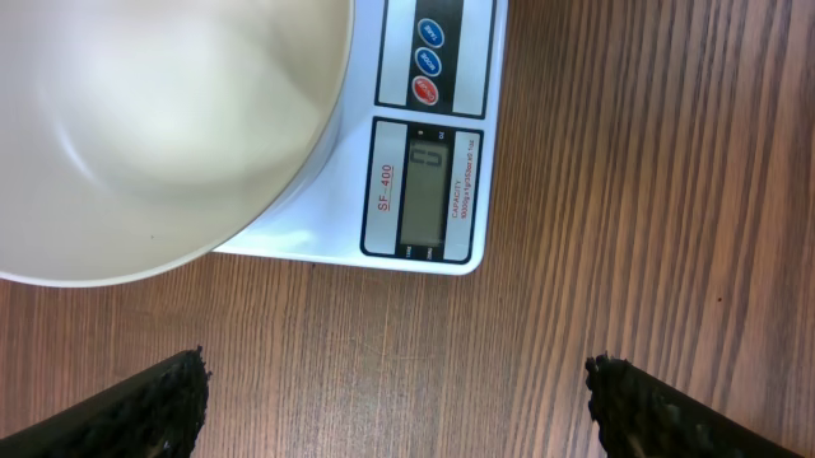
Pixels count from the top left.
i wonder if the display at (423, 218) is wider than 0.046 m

no

